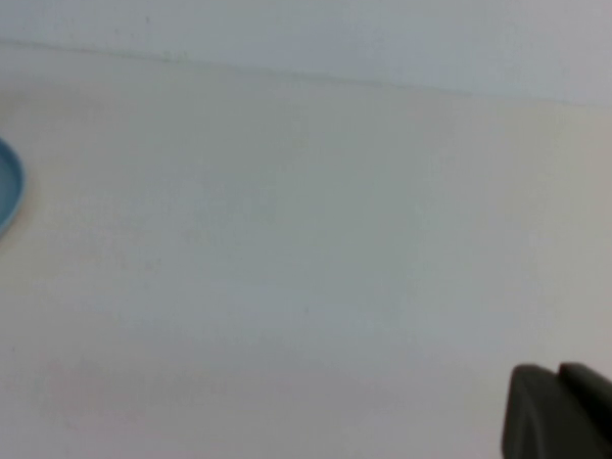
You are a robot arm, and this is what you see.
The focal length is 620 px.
Q1. Depth of the spot at pixel 225,74 from the viewer in centimeters? Leave out the unit.
A1. 58.4

Q2. At what distance from the camera does the spot at pixel 143,46 appear in centimeters? Leave out the unit.
A2. 56.9

Q3. Distance to the spot at pixel 101,244 exceeds distance to the spot at pixel 518,441 by how much in centimeters? Leave out the unit.
A3. 27.0

Q4. Find out if the spot at pixel 589,319 is farther than 47 cm from the camera
A4. no

Q5. How much distance separates the camera from the spot at pixel 412,31 in centimeters? Leave out the unit.
A5. 54.9

